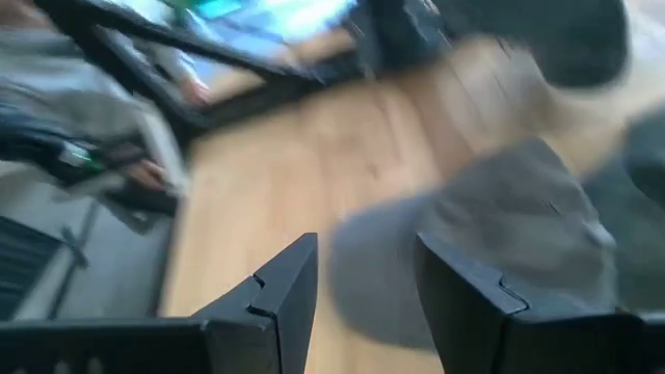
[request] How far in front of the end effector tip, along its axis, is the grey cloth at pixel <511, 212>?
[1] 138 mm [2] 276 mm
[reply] 1
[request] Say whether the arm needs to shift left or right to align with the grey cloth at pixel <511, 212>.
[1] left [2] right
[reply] 2
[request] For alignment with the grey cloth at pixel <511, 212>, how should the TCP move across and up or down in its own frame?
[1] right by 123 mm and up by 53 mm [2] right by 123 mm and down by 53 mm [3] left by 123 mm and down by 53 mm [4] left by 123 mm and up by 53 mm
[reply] 2
